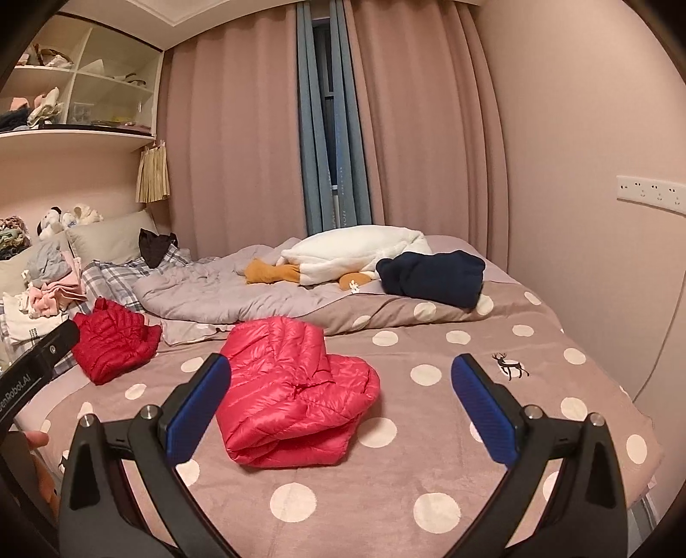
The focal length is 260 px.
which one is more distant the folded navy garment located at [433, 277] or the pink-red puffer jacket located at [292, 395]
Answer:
the folded navy garment
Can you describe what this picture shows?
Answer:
Two dark gripper arms with blue pads reach toward a bed with puffy red garments, a navy bundle, a white bundle and other fabric items on it, with curtains behind.
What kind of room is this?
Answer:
It looks like a bedroom.
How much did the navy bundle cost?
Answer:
I can't tell its price from the photo.
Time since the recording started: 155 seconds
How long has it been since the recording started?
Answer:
It has been 155 seconds since the recording started.
